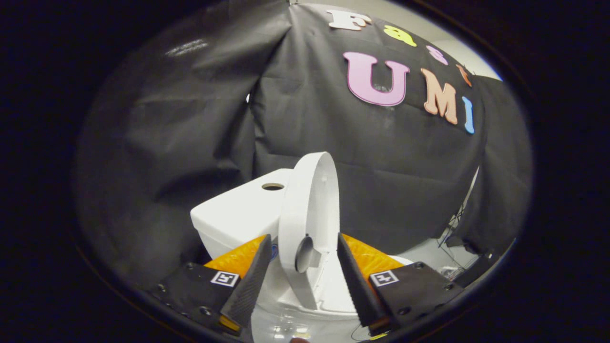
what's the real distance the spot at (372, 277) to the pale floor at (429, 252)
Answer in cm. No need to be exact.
about 128 centimeters
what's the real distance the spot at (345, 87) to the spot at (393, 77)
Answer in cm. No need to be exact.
about 25 centimeters
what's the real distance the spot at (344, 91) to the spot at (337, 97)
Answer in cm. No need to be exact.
about 5 centimeters
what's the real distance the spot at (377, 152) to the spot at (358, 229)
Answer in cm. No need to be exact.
about 44 centimeters
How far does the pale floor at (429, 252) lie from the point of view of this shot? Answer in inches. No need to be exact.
about 31 inches
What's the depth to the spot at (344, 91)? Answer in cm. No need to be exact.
about 53 centimeters
